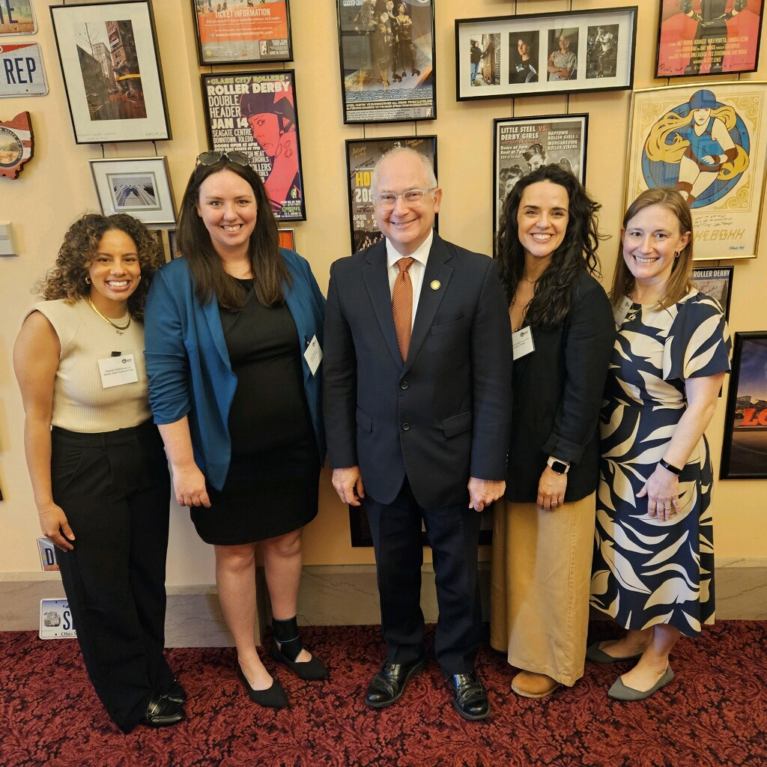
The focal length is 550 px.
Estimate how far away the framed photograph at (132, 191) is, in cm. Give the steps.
Opposite edges: (95, 191), (171, 191)
Actual span ≈ 26.9 cm
Span in pixels = 171 - 95 = 76 px
Depth = focal length · actual span / span in pixels = 550 · 26.9 / 76 = 194.7 cm
